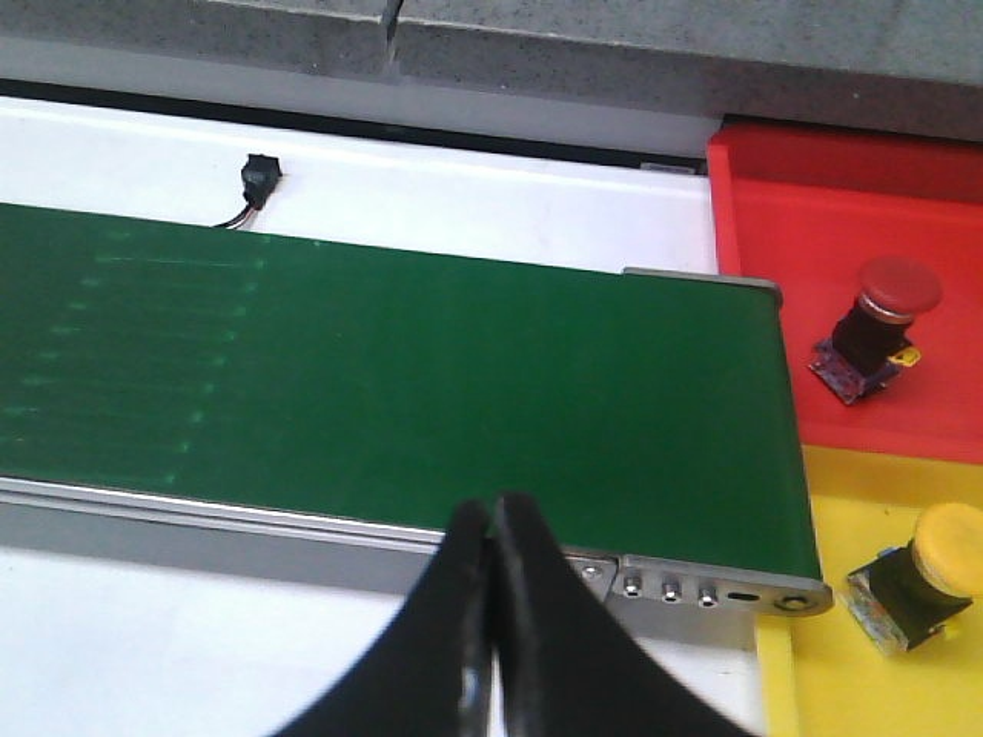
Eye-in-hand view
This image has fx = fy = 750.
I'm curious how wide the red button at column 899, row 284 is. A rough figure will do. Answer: 4 cm
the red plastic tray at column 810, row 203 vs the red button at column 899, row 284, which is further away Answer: the red plastic tray
